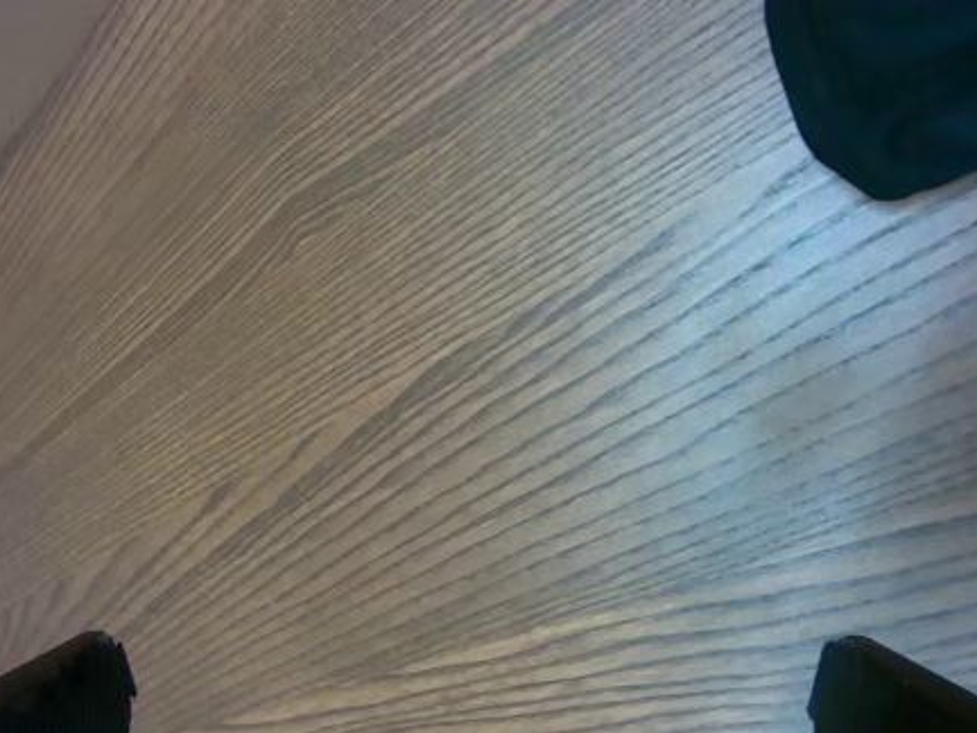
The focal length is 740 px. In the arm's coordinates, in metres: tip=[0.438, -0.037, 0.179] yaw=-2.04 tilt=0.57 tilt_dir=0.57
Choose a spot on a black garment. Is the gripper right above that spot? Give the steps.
Black garment: pixel (932, 82)
Spot straight below the gripper: (732, 433)
Gap right in the image ~ 0.051 m
Gap up in the image ~ 0.103 m
Image right, in the arm's axes = (cos(yaw), sin(yaw)) = (cos(-2.04), sin(-2.04)) = (-0.452, -0.892)
Image up, in the arm's axes = (-sin(yaw), cos(yaw)) = (0.892, -0.452)
Move = gap right * image right + gap up * image up = 0.051 * (-0.452, -0.892) + 0.103 * (0.892, -0.452) = (0.069, -0.092) m
New position = tip + move = (0.438, -0.037) + (0.069, -0.092) = (0.507, -0.129) m
Distance to move = sqrt(0.069**2 + (-0.092)**2) = 0.115 m
Lined up (within 0.02 m)? 0.115 >= 0.02, so no
